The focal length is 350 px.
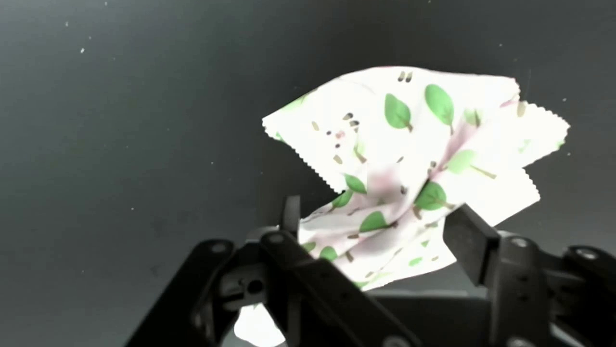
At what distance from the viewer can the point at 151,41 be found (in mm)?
177

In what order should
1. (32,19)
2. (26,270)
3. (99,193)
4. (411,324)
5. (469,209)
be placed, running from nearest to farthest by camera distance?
(411,324)
(469,209)
(32,19)
(99,193)
(26,270)

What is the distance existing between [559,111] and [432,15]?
0.086 m

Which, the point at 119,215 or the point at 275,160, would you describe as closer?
the point at 275,160

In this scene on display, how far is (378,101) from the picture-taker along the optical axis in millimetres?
164

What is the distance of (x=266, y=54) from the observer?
0.177m

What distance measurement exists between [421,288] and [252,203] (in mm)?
132

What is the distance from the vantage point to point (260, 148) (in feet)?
0.662

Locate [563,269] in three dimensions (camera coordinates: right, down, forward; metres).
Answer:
(0.082, 0.030, 0.115)

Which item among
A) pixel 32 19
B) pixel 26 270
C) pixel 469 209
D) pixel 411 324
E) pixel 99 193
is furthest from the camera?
pixel 26 270

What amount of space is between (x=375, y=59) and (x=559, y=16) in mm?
86

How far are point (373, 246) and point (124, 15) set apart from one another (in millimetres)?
163

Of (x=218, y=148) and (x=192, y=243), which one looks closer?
(x=218, y=148)

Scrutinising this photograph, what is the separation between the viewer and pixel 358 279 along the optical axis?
0.168 meters

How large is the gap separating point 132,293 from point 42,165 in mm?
110

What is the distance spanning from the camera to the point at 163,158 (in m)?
0.208

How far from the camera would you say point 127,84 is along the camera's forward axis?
0.187m

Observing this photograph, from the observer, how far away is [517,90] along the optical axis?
0.583ft

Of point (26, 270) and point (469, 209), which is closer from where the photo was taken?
point (469, 209)

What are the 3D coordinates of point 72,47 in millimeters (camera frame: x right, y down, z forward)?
(-120, -65, 180)

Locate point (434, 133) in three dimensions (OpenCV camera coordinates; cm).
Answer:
(5.6, -1.8, 15.7)

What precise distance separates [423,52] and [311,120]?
6.4 cm

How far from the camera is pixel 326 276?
9.4 cm
